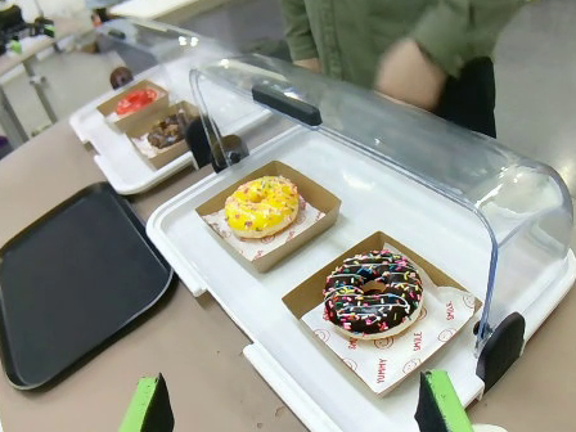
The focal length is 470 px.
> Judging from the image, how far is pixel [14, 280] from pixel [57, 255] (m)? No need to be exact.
0.08
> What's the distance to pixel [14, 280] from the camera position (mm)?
615
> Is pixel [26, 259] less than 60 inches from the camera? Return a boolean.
true
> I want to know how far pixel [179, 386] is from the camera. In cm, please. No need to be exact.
43
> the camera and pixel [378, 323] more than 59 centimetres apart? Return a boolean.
false
